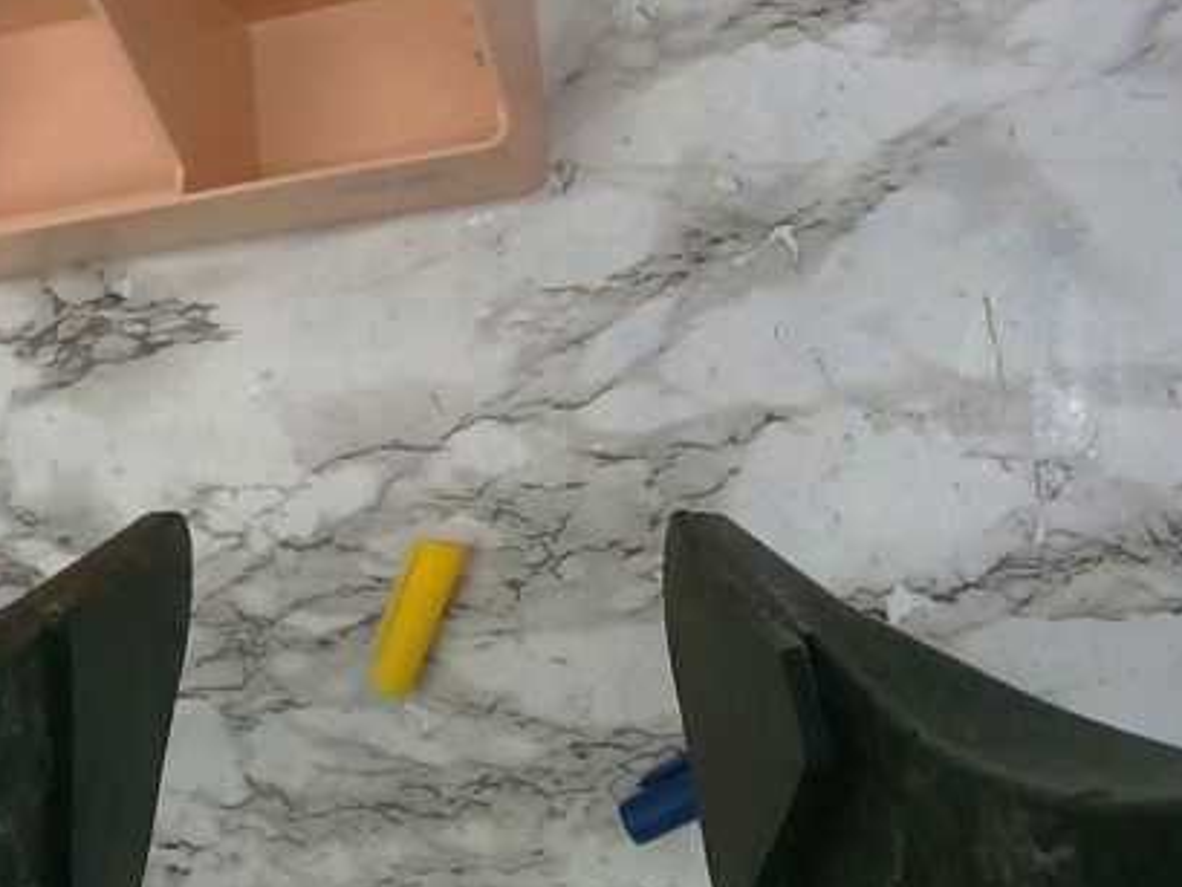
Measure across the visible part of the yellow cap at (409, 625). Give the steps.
Real size ~ 4.1 cm
Opposite edges: (382, 691), (444, 542)
Size in the image = sqrt((444 - 382)**2 + (691 - 542)**2) = 161 px
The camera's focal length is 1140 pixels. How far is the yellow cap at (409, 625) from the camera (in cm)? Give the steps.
Distance = focal length * real size / size in the image = 1140 * 4.1 / 161 = 29.0 cm
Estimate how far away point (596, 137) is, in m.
0.291
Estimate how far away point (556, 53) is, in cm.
29.5
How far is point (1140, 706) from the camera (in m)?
0.247
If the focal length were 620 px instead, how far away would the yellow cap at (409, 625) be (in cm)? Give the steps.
Distance = focal length * real size / size in the image = 620 * 4.1 / 161 = 15.8 cm
